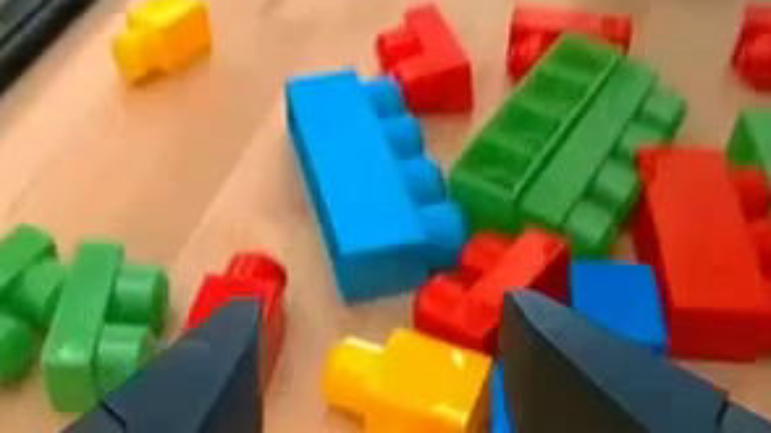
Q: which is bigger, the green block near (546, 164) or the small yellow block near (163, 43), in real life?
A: The green block
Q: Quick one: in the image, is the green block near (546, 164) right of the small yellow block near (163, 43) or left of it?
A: Right
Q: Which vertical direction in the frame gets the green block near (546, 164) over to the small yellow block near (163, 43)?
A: Up
